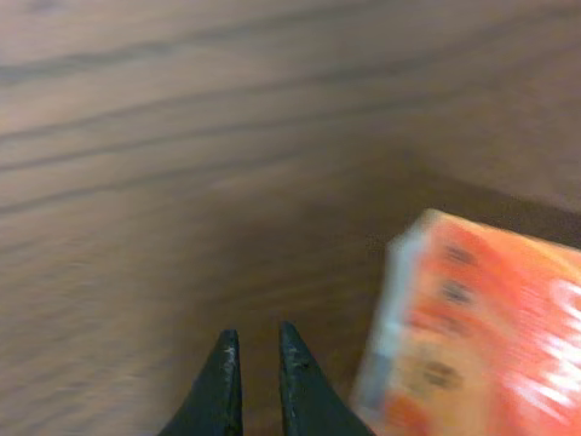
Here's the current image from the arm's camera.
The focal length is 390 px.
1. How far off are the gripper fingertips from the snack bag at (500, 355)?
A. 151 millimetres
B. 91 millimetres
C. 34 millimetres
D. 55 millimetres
D. 55 millimetres
